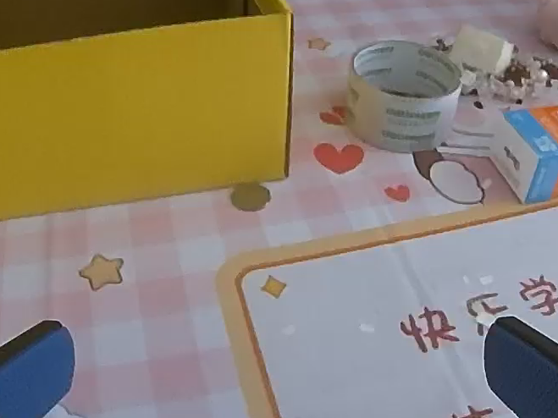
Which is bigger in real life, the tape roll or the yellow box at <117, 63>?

The yellow box

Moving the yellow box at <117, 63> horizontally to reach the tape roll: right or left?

Right

